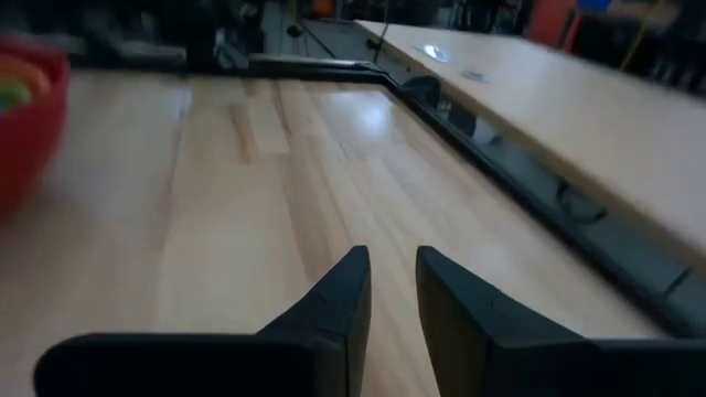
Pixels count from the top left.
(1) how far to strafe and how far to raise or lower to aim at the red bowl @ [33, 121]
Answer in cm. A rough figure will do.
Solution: left: 24, up: 2
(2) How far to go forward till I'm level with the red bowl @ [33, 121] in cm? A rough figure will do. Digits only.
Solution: 16
